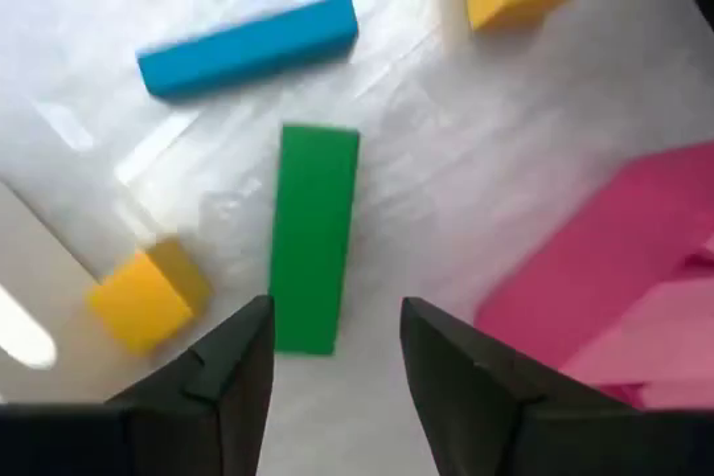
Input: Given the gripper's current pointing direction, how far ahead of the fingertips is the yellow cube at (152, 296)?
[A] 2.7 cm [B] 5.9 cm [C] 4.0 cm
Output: [C]
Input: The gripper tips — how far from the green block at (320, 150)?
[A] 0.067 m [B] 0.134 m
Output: [A]
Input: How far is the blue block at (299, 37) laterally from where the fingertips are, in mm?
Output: 11 mm left
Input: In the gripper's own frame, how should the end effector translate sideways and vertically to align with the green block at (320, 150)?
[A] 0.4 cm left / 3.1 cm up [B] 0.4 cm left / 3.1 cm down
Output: [A]
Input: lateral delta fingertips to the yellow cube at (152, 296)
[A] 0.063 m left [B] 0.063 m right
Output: [A]
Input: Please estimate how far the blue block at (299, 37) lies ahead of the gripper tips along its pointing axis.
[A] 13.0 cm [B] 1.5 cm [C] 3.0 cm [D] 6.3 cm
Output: [D]
